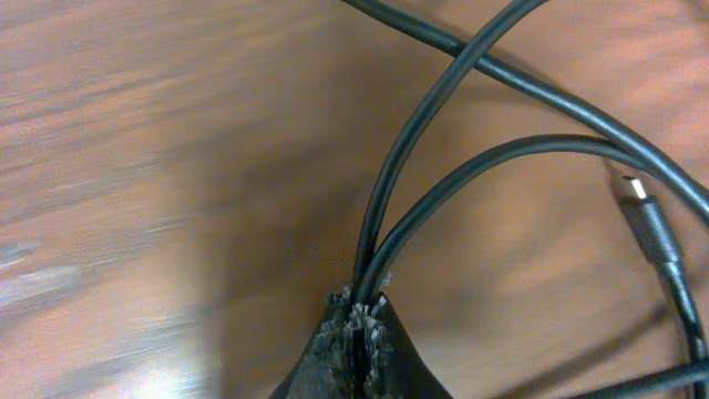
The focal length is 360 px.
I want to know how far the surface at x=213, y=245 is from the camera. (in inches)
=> Roughly 4 inches from the viewpoint.
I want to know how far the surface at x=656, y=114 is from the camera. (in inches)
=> Roughly 5 inches from the viewpoint.
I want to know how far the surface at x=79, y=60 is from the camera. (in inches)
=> Roughly 4 inches from the viewpoint.
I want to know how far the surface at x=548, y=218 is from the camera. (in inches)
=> Roughly 4 inches from the viewpoint.
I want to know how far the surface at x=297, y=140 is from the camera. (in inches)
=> Roughly 4 inches from the viewpoint.
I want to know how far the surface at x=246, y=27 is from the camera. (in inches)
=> Roughly 4 inches from the viewpoint.
